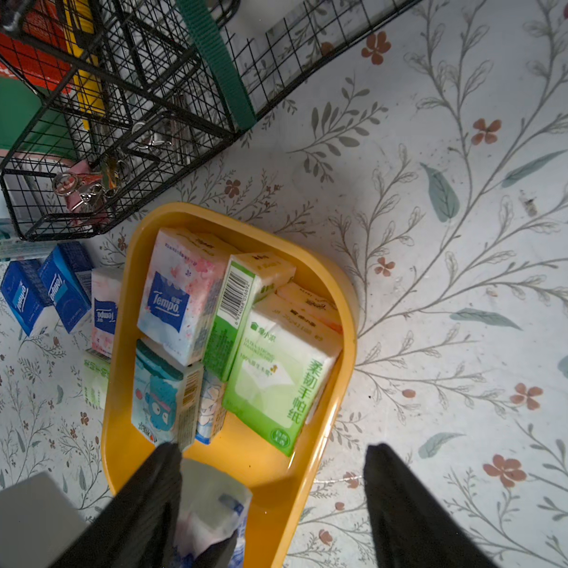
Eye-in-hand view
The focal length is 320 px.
Question: Is the teal cartoon pack near (165, 387) positioned to the left or right of the gripper in this frame?
Answer: left

Question: How much do the fingers need to go left or right to get in line with the yellow tub near (279, 478)?
Answer: right by 0.1 centimeters

Question: how far up or down should you move the gripper, in its own frame, to line up on the yellow tub near (279, 478)?
Answer: down by 17.0 centimeters

Question: Along the gripper's pointing direction, how far is the fingertip plane from the teal cartoon pack near (165, 387)?
Answer: 10.3 centimeters

